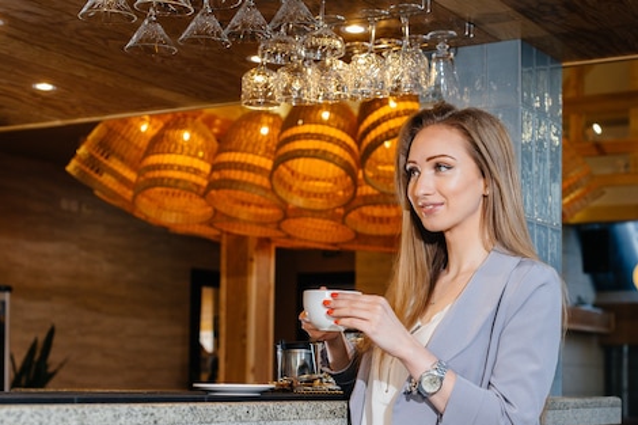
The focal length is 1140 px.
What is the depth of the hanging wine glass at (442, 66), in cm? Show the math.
Edges: (440, 30), (440, 102)
Real size ≈ 23.6 cm
Size in the image = 102 - 30 = 72 px
Depth = focal length * real size / size in the image = 1140 * 23.6 / 72 = 373.7 cm
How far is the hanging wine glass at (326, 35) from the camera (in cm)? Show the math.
Edges: (319, 16), (319, 61)
Real size ≈ 12.6 cm
Size in the image = 61 - 16 = 45 px
Depth = focal length * real size / size in the image = 1140 * 12.6 / 45 = 319.2 cm
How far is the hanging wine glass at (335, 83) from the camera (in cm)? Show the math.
Edges: (333, 58), (333, 102)
Real size ≈ 13.1 cm
Size in the image = 102 - 58 = 44 px
Depth = focal length * real size / size in the image = 1140 * 13.1 / 44 = 339.4 cm
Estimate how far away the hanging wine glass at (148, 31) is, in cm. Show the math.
Edges: (124, 48), (177, 48)
Real size ≈ 14.3 cm
Size in the image = 177 - 124 = 53 px
Depth = focal length * real size / size in the image = 1140 * 14.3 / 53 = 307.6 cm
